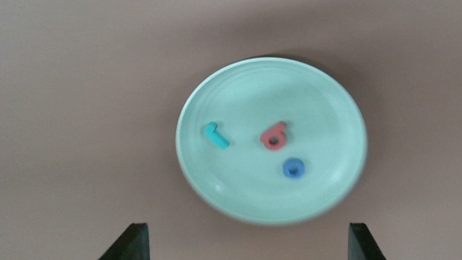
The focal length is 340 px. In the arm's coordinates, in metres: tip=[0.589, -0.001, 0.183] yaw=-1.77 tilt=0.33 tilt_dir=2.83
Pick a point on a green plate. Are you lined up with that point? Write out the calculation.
Green plate: pixel (338, 117)
Where the gripper would land: (267, 84)
Error right in the picture ~ 0.073 m
Error up in the picture ~ -0.034 m
Picture right, in the arm's axes = (cos(yaw), sin(yaw)) = (cos(-1.77), sin(-1.77)) = (-0.198, -0.980)
Picture up, in the arm's axes = (-sin(yaw), cos(yaw)) = (0.980, -0.198)
Move = error right * picture right + error up * picture up = 0.073 * (-0.198, -0.980) + (-0.034) * (0.980, -0.198) = (-0.048, -0.065) m
New position = tip + move = (0.589, -0.001) + (-0.048, -0.065) = (0.541, -0.066) m
Length of the move = sqrt((-0.048)**2 + (-0.065)**2) = 0.081 m
Lined up (within 0.02 m)? 0.081 >= 0.02, so no
